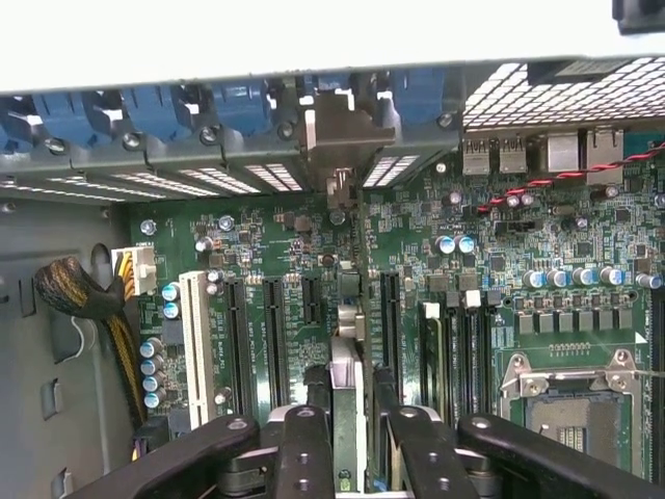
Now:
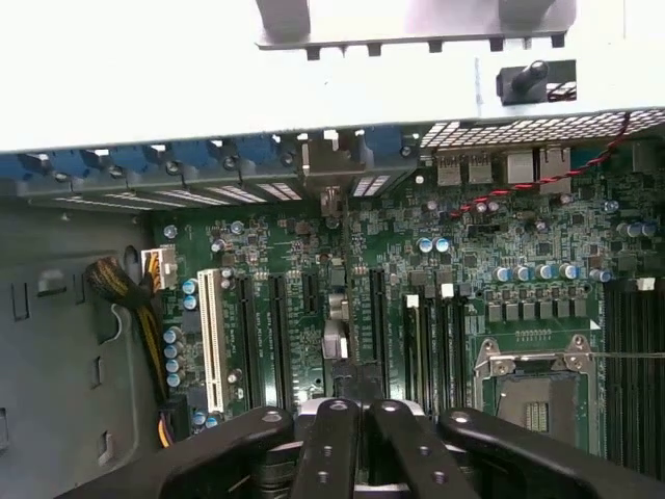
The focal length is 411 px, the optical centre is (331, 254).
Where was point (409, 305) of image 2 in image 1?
[429, 315]
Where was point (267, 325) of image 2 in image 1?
[261, 337]
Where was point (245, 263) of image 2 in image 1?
[236, 265]
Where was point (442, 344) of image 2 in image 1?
[464, 360]
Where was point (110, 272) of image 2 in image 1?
[65, 278]
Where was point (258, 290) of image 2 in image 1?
[250, 296]
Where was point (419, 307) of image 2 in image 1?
[440, 317]
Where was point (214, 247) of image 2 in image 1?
[199, 246]
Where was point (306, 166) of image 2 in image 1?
[310, 139]
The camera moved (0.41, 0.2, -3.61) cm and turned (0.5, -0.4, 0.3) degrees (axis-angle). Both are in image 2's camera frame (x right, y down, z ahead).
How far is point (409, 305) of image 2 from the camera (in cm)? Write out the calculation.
In image 1: (429, 315)
Lens distortion: small
Corrected for the turn = (429, 315) rotated by (-0.5, 0.4, -0.3) degrees = (432, 318)
Disparity in x = 432 − 409 = 23 px
Pixels from centre = 432 − 331 = 101 px
Depth = (focal length × move right − pixels from centre × move ahead) / disparity = (411 × 0.41 − 101 × (-3.61)) / 23 = (168.51 − (-364.61)) / 23 = 533.12 / 23 = 23.2 cm
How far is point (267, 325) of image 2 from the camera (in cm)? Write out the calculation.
In image 1: (261, 337)
Lens distortion: small
Corrected for the turn = (261, 337) rotated by (-0.5, 0.4, -0.3) degrees = (264, 341)
Disparity in y = 341 − 325 = 16 px
Pixels from centre = 341 − 254 = 87 px
Depth = (focal length × move down − pixels from centre × move ahead) / disparity = (411 × 0.2 − 87 × (-3.61)) / 16 = (82.2 − (-314.07)) / 16 = 396.27 / 16 = 24.8 cm
